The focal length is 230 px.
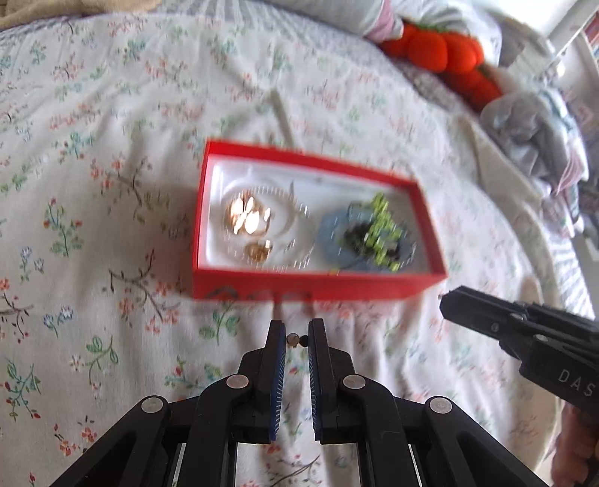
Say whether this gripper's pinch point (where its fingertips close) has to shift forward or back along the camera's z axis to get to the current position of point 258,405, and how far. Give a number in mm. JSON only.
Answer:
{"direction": "back", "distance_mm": 59}

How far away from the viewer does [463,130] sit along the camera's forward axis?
0.47m

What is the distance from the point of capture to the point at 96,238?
0.15m

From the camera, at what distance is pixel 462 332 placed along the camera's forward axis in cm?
25.2

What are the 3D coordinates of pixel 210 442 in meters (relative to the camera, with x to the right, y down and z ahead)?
(-0.022, 0.046, 0.052)

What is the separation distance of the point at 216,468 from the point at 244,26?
0.47m

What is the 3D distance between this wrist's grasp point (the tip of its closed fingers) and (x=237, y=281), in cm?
4.1

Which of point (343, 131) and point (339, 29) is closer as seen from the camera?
point (343, 131)

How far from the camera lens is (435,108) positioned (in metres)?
0.46

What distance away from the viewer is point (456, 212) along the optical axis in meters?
0.34

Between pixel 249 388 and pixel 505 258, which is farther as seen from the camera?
pixel 505 258

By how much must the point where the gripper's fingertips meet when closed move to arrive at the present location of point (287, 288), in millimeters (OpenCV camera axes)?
(-7, -13, 31)

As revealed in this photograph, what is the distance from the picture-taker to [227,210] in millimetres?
168

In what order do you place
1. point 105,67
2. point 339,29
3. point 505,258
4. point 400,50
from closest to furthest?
point 105,67, point 505,258, point 339,29, point 400,50

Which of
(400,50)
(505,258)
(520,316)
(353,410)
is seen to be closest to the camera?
(353,410)

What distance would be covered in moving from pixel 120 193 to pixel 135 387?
0.14 metres

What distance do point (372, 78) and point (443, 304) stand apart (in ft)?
1.35

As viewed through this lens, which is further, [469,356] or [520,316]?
[469,356]

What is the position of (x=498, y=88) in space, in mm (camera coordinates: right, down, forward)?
(612, -506, 567)

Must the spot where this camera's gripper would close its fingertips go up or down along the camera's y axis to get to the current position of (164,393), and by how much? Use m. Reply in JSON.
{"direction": "down", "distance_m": 0.051}

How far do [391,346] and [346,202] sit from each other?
0.12m

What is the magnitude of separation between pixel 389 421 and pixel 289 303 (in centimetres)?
14.0

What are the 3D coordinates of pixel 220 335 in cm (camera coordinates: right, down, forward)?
(-5.2, 5.4, 16.9)

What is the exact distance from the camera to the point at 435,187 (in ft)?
1.13

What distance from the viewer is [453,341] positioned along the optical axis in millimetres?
240

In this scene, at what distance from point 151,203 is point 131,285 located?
6.6 centimetres

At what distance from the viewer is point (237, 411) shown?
6.9 centimetres
